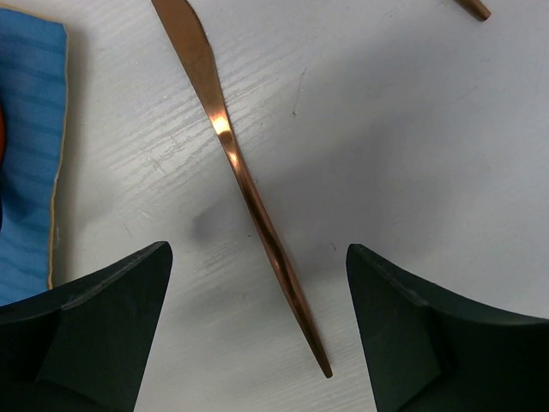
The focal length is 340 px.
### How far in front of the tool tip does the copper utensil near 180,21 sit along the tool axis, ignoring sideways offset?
The gripper's remaining advance to be level with the copper utensil near 180,21 is 7.0 centimetres.

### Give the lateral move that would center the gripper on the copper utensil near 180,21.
The sideways correction needed to align the end effector with the copper utensil near 180,21 is 3.3 centimetres left.

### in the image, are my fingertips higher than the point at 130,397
Yes.

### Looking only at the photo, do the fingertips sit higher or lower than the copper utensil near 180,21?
The fingertips are lower in the photo.

